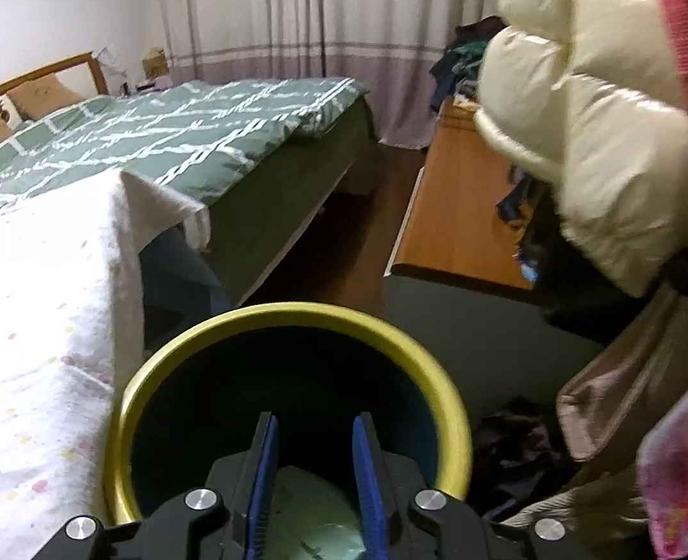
The z-distance from the camera to the surface at x=173, y=363 is 11 in.
The z-distance from the camera to the surface at x=415, y=252 is 24 in.
The camera sees the surface at x=197, y=184 at a depth of 33 in.
From the surface at x=173, y=363 to the surface at x=90, y=404 it is 3 in.
